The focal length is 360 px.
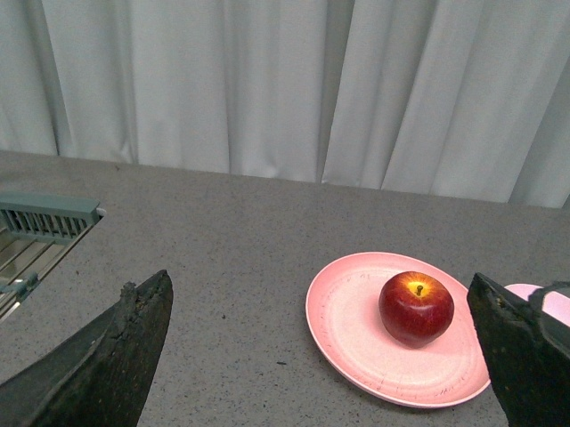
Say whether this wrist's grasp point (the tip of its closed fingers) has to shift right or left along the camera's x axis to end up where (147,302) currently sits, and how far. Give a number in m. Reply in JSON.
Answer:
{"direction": "left", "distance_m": 0.042}

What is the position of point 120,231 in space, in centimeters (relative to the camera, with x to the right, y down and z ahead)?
(-27.0, 2.1, 58.5)

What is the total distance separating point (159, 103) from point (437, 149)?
555 millimetres

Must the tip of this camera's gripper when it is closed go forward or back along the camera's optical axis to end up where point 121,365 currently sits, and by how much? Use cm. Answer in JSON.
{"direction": "back", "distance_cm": 2.8}

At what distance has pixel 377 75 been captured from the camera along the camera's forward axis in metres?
0.630

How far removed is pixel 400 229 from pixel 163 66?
0.535m

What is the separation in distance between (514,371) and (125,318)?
0.089 meters

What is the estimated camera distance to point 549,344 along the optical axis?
0.072m

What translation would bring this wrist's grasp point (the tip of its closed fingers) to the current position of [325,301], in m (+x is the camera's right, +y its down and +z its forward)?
(0.043, 0.089, 0.363)

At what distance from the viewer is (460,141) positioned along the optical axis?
2.240 ft

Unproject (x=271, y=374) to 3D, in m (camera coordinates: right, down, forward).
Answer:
(-0.014, 0.169, 0.384)

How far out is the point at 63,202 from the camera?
2.105 ft

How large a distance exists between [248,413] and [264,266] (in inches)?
8.64

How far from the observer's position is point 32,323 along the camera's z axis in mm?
428

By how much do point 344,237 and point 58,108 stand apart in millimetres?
670

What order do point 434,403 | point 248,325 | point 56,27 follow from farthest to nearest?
point 56,27, point 248,325, point 434,403

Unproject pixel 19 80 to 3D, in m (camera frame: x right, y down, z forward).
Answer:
(-0.536, -0.281, 0.712)

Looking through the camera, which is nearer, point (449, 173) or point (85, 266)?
point (85, 266)

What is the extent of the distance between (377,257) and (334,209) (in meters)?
0.176

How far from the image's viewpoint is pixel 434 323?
0.380 meters

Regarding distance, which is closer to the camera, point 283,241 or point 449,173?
point 283,241

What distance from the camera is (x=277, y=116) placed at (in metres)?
0.698

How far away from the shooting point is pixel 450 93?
0.625m

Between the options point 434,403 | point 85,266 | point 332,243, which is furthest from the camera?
point 332,243

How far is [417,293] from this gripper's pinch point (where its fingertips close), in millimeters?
330

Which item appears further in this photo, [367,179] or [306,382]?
[367,179]

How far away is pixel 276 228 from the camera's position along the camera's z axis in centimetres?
61.5
